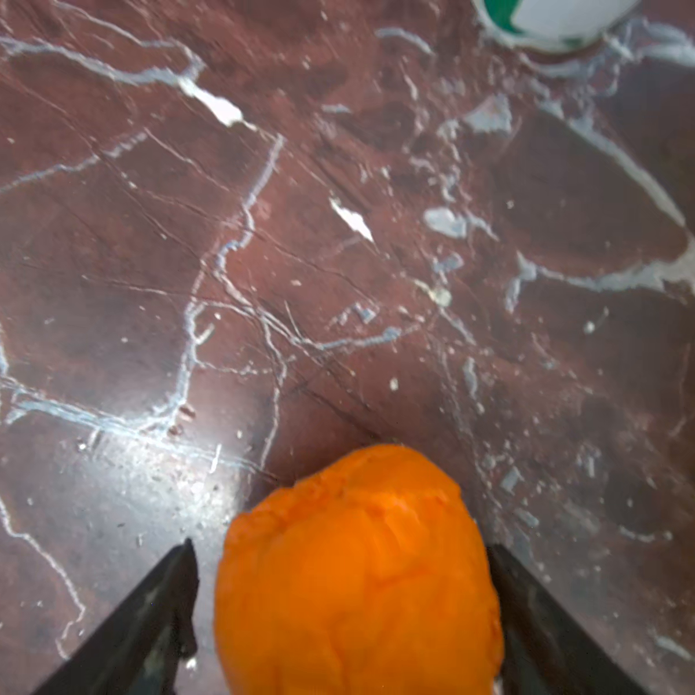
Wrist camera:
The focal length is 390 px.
* **the orange at <354, 597> distance from viewpoint (inches):** 2.5
* **the orange at <354, 597> lateral displacement (inches; use signs: + is right):** 0.1
